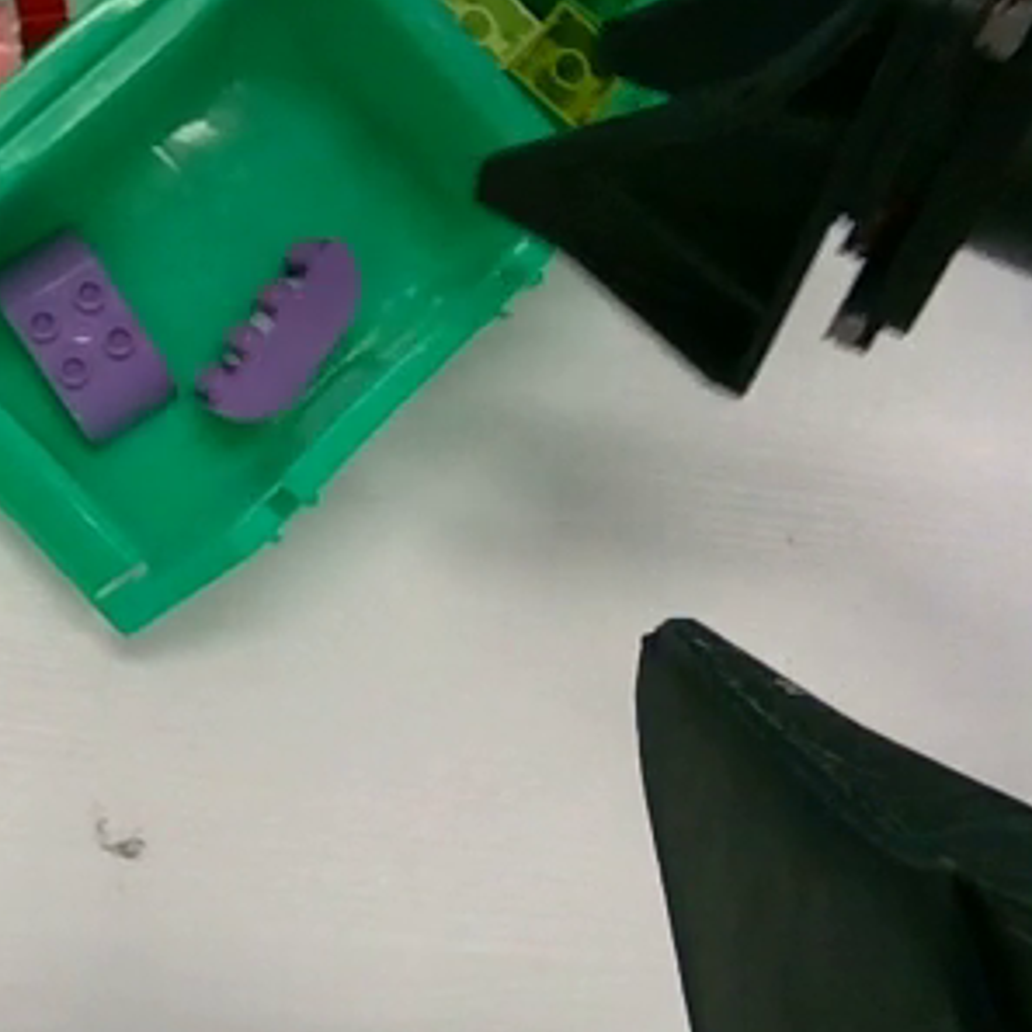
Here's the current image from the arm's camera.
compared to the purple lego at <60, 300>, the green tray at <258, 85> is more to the right in this shot.
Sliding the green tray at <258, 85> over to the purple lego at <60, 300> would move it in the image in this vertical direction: down.
